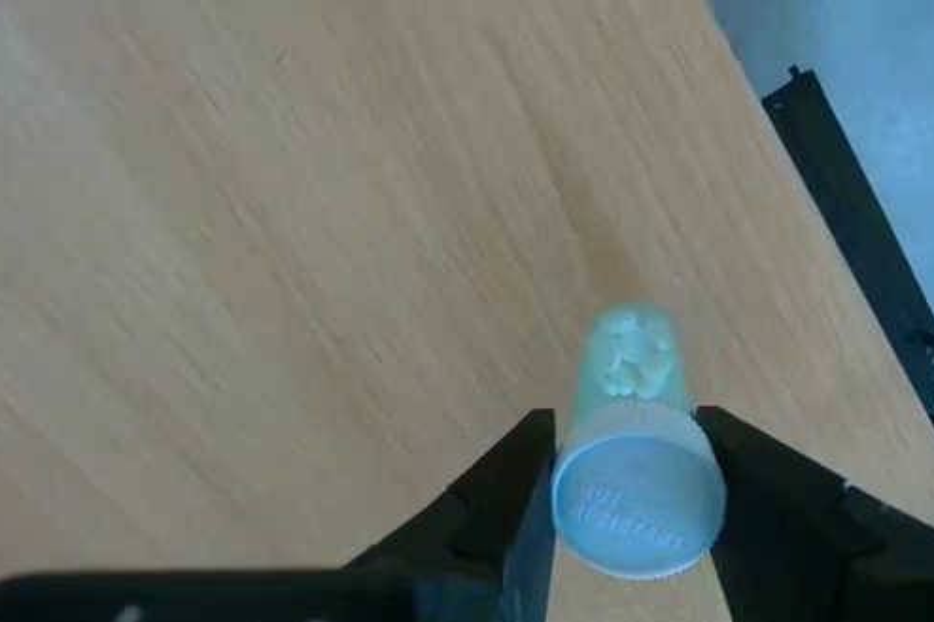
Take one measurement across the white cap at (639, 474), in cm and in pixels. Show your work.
Actual span ≈ 2.6 cm
Opposite edges: (639, 401), (639, 579)
Apparent span = 579 − 401 = 178 px
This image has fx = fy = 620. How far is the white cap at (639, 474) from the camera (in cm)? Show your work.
Distance from the camera = focal length × actual span / apparent span = 620 × 2.6 / 178 = 9.1 cm
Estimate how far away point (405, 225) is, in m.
0.141
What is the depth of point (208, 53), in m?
0.133
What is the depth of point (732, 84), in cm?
14.4
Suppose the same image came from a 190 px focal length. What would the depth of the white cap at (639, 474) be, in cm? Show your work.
Distance from the camera = focal length × actual span / apparent span = 190 × 2.6 / 178 = 2.8 cm
